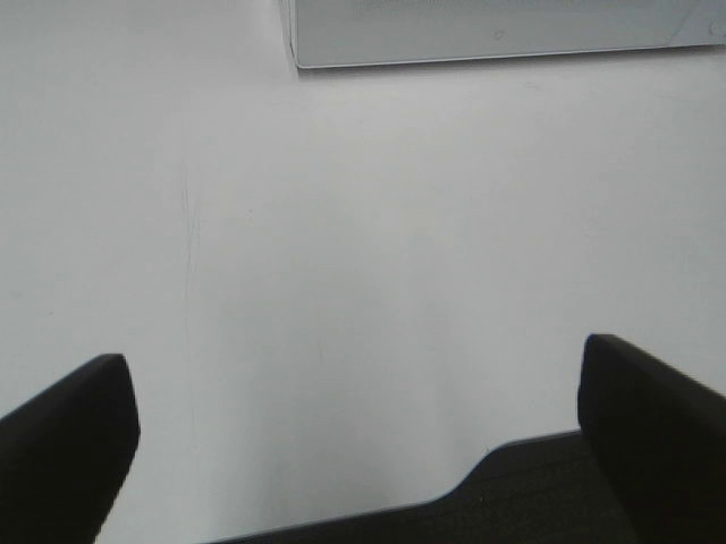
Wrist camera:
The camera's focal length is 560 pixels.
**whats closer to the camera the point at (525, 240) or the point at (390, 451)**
the point at (390, 451)

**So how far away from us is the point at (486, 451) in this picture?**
34.3cm

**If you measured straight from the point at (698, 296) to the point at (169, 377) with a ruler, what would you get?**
37.3cm

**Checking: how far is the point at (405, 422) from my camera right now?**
34.9cm

